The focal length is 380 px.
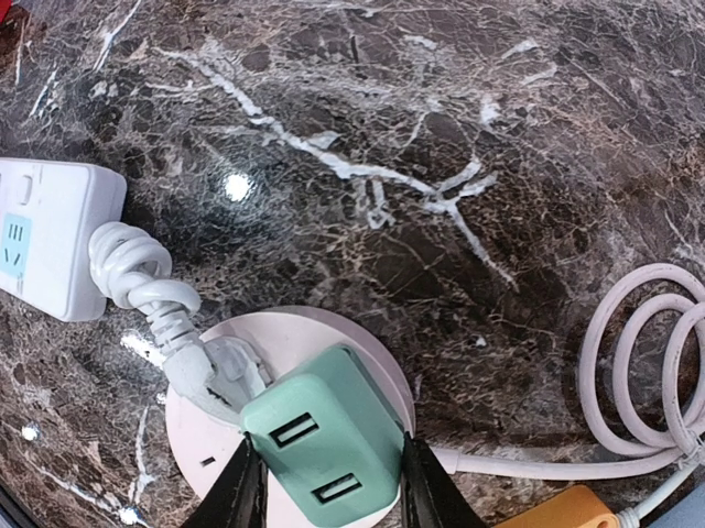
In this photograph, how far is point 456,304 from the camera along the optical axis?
148 mm

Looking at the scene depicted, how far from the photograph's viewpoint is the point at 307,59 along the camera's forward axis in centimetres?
16.3

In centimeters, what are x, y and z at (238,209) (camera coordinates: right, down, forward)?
(-4.7, -2.5, 16.5)

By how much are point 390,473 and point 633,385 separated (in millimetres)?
136

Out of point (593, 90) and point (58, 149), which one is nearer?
point (593, 90)

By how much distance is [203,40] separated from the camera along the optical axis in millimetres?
173

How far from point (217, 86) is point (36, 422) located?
0.818 ft

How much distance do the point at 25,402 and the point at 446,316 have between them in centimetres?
27.8

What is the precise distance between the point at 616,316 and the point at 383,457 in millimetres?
127

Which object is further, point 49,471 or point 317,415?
point 49,471

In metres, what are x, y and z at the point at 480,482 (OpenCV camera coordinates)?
(0.062, 0.098, 0.143)

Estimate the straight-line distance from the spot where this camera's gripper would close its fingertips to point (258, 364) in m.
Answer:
0.045

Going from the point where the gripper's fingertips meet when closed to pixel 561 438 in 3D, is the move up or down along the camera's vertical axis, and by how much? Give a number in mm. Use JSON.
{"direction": "down", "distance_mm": 26}

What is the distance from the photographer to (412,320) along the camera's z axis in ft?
0.495

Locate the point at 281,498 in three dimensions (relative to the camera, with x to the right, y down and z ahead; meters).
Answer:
(-0.022, 0.086, 0.120)

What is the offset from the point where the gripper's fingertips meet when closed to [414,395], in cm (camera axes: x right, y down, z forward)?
(3.0, 0.3, 5.6)

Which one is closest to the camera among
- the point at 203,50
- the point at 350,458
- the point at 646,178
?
the point at 350,458

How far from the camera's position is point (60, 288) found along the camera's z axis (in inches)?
5.80

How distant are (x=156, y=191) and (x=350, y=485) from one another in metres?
0.161

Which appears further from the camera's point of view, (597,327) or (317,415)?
(597,327)

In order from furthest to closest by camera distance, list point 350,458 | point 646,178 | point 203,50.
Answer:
point 203,50
point 646,178
point 350,458

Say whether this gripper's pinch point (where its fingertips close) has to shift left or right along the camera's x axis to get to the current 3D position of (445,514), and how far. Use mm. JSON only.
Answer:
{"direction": "right", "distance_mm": 19}

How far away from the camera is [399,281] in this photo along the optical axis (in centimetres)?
15.2

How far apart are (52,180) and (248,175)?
107mm

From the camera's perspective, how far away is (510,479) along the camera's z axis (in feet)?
0.460

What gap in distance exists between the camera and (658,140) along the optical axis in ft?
0.438

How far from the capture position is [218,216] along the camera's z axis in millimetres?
166
